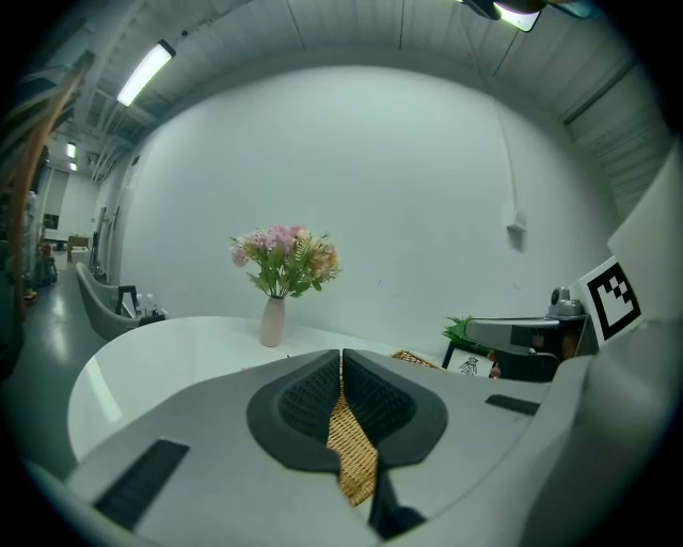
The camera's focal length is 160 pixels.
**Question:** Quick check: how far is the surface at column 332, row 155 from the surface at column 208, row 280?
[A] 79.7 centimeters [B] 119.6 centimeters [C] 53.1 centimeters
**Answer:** [A] 79.7 centimeters

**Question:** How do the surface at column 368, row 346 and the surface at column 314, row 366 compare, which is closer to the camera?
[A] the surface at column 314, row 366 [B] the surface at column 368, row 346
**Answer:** [A] the surface at column 314, row 366

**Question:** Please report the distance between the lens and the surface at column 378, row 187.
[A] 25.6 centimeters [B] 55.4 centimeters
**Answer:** [B] 55.4 centimeters

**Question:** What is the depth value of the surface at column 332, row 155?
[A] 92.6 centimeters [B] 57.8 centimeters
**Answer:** [B] 57.8 centimeters

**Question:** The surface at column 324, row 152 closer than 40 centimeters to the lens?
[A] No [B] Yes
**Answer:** [A] No

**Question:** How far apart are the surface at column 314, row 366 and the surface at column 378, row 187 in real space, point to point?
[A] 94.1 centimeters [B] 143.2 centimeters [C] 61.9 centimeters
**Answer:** [C] 61.9 centimeters

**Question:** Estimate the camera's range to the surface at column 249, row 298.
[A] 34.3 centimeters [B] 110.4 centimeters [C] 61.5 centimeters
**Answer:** [C] 61.5 centimeters

